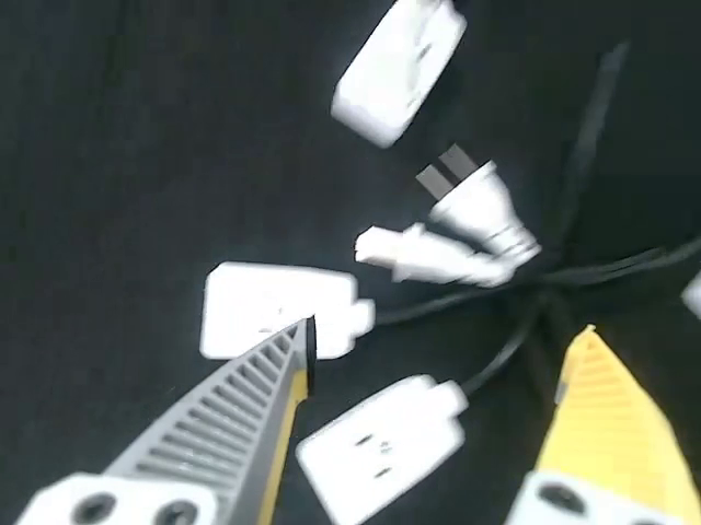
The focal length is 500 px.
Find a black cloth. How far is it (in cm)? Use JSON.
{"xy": [173, 147], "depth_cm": 19.2}
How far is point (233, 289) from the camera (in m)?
0.164
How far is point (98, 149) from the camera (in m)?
0.189
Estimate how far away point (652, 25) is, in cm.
22.5
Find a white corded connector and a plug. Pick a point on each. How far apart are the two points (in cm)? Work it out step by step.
White corded connector: at (417, 254), depth ≈ 17.5 cm
Plug: at (374, 453), depth ≈ 16.2 cm
Offset across the image ≈ 6.7 cm
Depth offset = 17.5 - 16.2 = 1.3 cm
Total distance = √(offset across the image² + depth offset²) = √(6.7² + 1.3²) = 6.8 cm
